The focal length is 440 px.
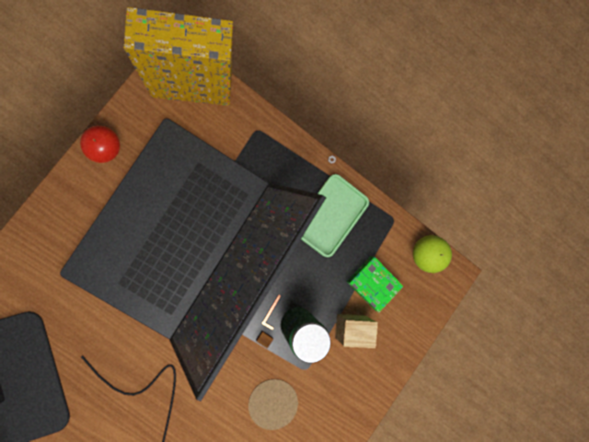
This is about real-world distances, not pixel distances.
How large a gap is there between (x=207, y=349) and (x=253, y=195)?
298 millimetres

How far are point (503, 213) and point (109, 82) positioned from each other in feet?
4.891

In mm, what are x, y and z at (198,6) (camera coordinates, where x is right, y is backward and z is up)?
(-332, -1507, 739)

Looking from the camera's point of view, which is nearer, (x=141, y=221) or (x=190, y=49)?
(x=190, y=49)

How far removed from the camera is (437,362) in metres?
1.601

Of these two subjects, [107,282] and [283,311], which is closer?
[107,282]

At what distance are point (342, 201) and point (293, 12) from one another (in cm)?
99.5

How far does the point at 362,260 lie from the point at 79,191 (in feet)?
1.795

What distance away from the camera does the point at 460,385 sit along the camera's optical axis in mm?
1612

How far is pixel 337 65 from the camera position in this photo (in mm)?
1576

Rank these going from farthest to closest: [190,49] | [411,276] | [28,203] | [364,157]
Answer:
[364,157] > [411,276] > [28,203] > [190,49]

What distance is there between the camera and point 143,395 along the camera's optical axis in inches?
31.51

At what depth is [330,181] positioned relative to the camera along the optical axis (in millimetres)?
860

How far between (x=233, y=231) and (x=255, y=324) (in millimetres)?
183

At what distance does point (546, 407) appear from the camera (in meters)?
1.662

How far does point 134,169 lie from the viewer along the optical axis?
796 mm

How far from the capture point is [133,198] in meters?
0.794

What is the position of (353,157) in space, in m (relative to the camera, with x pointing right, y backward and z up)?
(0.214, -1.575, 0.228)

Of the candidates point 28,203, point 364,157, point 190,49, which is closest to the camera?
point 190,49

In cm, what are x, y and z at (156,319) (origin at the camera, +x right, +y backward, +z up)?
(-25.1, -79.4, -17.8)

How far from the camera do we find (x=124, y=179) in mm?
793

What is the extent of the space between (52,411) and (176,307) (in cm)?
27.5
